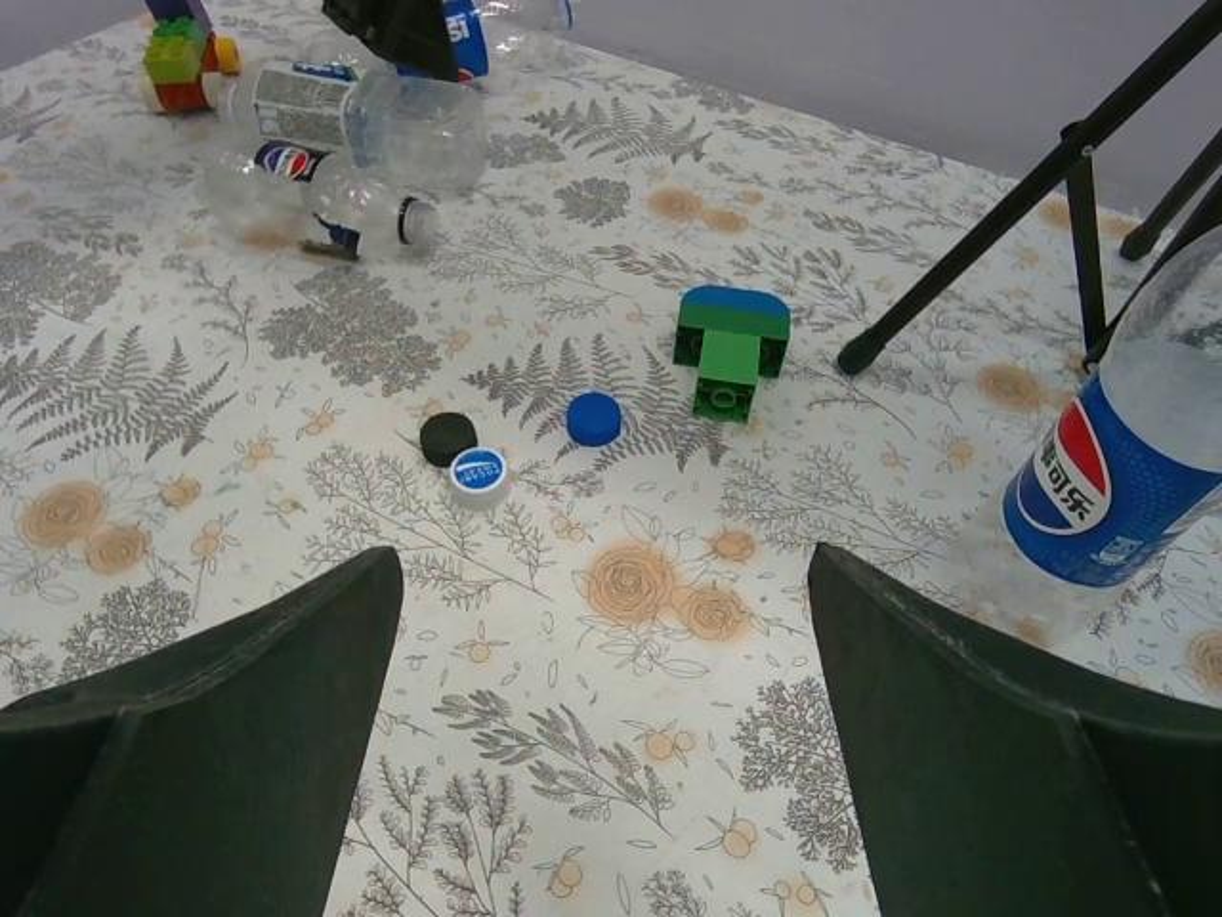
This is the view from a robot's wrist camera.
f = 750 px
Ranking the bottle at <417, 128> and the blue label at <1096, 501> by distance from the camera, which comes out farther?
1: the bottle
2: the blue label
1
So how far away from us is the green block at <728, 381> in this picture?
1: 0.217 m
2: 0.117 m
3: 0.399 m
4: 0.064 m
3
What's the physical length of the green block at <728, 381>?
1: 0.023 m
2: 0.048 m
2
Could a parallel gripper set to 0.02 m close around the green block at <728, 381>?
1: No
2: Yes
1
